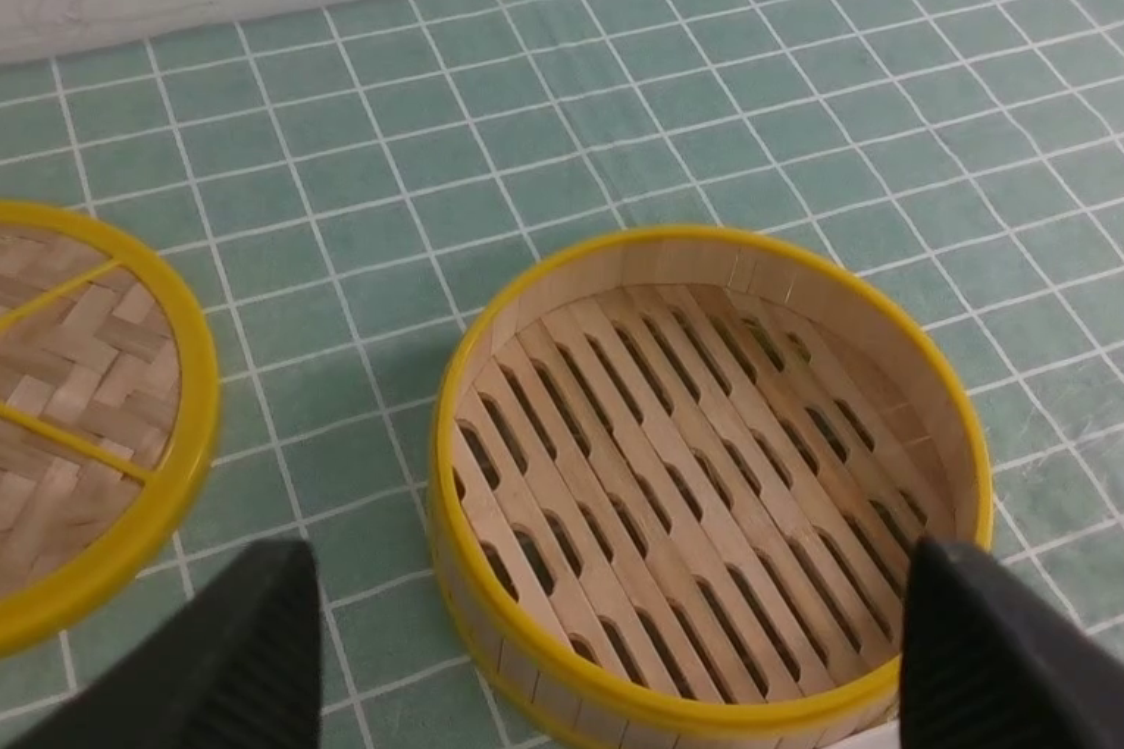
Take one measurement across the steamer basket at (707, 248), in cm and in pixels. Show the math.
Real size ≈ 23.0 cm
Opposite edges: (561, 743), (826, 260)
Apparent size = √((826 - 561)² + (743 - 260)²) = 551 px
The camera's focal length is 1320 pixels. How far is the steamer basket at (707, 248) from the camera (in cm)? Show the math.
Depth = focal length × real size / apparent size = 1320 × 23.0 / 551 = 55.1 cm
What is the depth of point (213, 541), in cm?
53.9
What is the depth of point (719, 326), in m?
0.603
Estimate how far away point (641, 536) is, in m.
0.534
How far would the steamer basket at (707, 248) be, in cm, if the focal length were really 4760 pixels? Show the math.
Depth = focal length × real size / apparent size = 4760 × 23.0 / 551 = 198.7 cm
